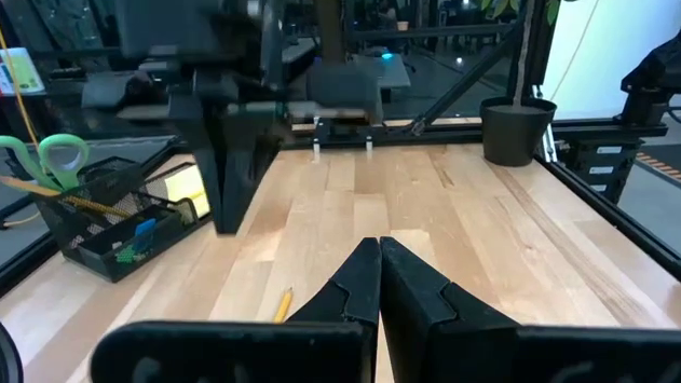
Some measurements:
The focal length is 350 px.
**Question:** How far back from the lens is the black organizer at column 112, row 230? Roughly is fine. Say it as you would aloud.
**Answer:** forty-three centimetres

**Question:** does the camera sit more than 88 centimetres from pixel column 291, row 181
**Answer:** no

**Question:** What's the distance to pixel column 335, row 109 from the camera position? Roughly is fine. Say it as you would aloud.
**Answer:** twenty centimetres

**Question:** How far from the camera would you say pixel column 561, row 153 is? Roughly is fine. Say it as you would aloud.
**Answer:** seventy-one centimetres

**Question:** Camera distance of pixel column 648, row 243? Roughly is fine. Say it as you would aloud.
**Answer:** thirty-nine centimetres

**Question:** Estimate how far from the lens pixel column 65, row 145 is. Roughly is fine. Say it as you would aloud.
**Answer:** thirty-four centimetres

